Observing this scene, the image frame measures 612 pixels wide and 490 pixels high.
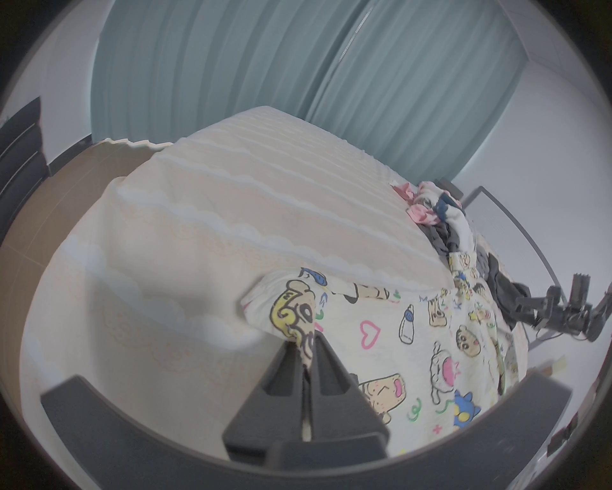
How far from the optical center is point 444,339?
0.436 feet

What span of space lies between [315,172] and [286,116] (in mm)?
640

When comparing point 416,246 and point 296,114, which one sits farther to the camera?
point 296,114

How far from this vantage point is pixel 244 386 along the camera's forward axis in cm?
6.3

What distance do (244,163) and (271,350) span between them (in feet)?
0.73

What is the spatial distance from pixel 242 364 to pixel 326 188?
0.817 feet

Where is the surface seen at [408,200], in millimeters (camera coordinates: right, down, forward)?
(348, -150, 495)

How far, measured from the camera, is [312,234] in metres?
0.17

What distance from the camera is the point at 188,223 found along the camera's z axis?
0.365 feet

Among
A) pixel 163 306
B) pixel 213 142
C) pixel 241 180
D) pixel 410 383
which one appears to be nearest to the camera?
pixel 163 306

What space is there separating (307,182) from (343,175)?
14.8 cm

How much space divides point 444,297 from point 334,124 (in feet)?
3.80

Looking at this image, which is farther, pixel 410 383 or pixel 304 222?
pixel 304 222

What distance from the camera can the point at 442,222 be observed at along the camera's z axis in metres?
0.36

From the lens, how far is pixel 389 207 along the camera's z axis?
0.34 metres

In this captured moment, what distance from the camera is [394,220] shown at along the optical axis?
303mm

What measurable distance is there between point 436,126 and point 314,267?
1.68 metres

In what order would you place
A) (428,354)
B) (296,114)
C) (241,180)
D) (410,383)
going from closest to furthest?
(410,383), (428,354), (241,180), (296,114)

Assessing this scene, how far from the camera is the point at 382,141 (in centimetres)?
106.4

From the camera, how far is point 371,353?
10.3 centimetres

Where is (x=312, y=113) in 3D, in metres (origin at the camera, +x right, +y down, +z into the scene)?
(0.046, -0.827, 0.876)

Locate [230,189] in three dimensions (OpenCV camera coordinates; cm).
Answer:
(-7.7, -5.8, 15.9)
